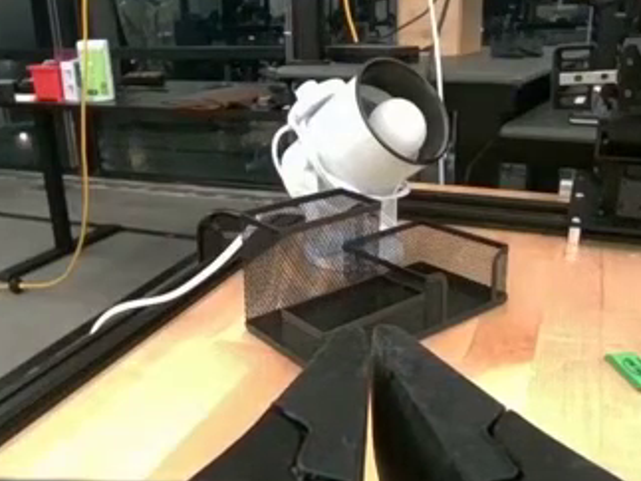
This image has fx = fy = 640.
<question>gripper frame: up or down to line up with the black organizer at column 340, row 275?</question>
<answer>In the end effector's frame, the vertical direction toward the black organizer at column 340, row 275 is down.</answer>
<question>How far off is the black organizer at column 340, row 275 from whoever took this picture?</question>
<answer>The black organizer appears at a camera distance of 21.6in.</answer>
